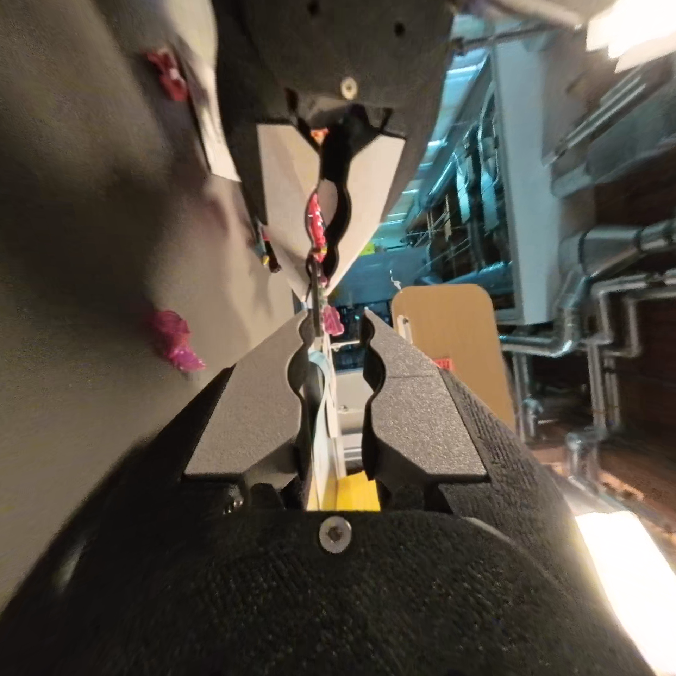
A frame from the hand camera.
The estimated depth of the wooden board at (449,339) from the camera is 0.585 m.
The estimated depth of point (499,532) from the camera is 0.054 m.
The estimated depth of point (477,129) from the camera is 3.838 m.
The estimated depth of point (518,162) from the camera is 2.731 m.
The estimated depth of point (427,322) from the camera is 0.579 m.
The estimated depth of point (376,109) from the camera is 0.117 m.
